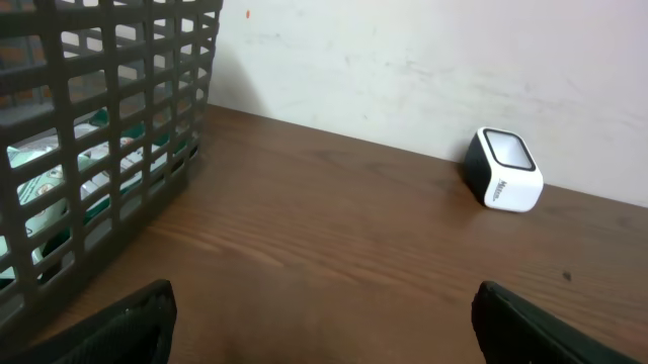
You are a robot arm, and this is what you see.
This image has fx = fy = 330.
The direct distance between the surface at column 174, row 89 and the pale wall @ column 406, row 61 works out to 40.0 centimeters.
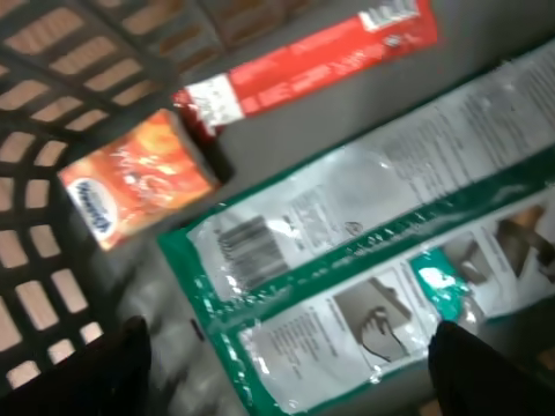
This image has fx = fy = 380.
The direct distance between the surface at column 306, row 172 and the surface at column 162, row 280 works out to 11.3 centimeters.
